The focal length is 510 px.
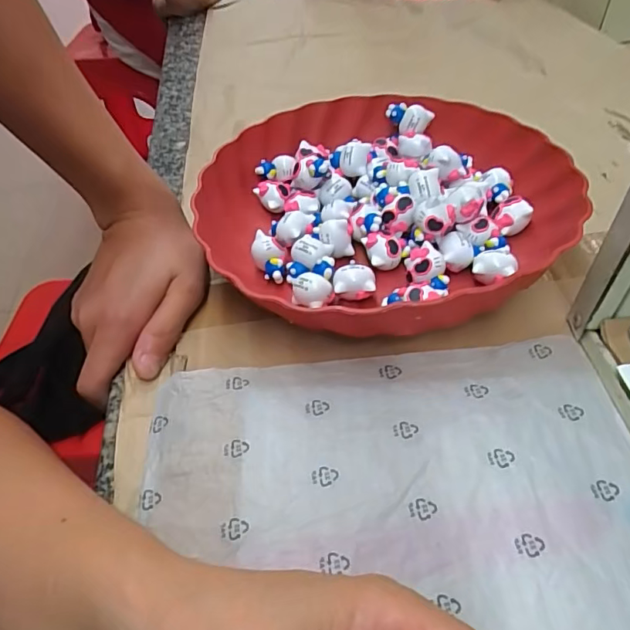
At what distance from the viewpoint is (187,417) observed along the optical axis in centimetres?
26.3

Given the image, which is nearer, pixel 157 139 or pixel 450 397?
pixel 450 397

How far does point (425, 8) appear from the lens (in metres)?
0.633

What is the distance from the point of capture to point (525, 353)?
28.2 centimetres

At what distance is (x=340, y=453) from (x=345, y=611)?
0.336ft

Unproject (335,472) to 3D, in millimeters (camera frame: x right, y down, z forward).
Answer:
(10, 74, 237)

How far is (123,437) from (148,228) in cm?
13.3

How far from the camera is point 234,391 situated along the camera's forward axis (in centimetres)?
27.1

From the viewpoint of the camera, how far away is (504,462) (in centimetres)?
23.9

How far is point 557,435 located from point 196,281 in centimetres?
22.2

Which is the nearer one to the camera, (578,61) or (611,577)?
(611,577)

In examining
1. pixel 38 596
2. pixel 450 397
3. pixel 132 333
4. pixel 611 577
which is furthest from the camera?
pixel 132 333

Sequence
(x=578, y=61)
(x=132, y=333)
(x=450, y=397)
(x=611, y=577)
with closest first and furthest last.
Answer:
1. (x=611, y=577)
2. (x=450, y=397)
3. (x=132, y=333)
4. (x=578, y=61)

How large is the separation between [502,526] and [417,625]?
98 millimetres

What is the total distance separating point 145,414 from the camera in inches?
10.85

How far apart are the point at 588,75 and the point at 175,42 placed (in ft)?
1.628

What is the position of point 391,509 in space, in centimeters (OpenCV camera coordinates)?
(3.4, 8.6, 22.5)

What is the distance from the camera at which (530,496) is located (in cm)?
22.9

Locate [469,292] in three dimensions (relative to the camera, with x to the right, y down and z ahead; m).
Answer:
(0.075, -0.011, 0.246)

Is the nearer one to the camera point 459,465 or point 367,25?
point 459,465

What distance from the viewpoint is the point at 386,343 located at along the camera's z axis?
293 mm

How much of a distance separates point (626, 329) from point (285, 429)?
18.7cm

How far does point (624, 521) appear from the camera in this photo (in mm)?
222
